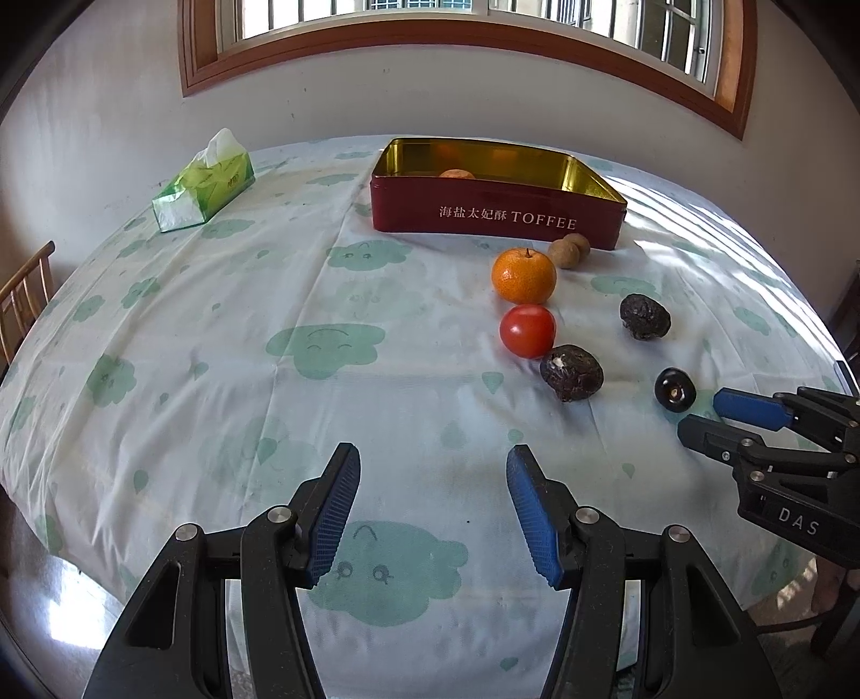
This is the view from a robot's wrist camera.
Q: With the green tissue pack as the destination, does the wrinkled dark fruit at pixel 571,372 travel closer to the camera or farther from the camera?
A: farther
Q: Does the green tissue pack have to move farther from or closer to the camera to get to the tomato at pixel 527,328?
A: closer
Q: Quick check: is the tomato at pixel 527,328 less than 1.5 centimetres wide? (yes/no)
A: no
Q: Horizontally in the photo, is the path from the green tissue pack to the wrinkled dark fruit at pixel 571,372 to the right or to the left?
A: right
